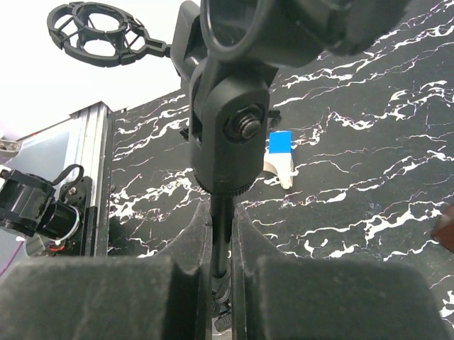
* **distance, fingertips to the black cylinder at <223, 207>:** 4.4 centimeters
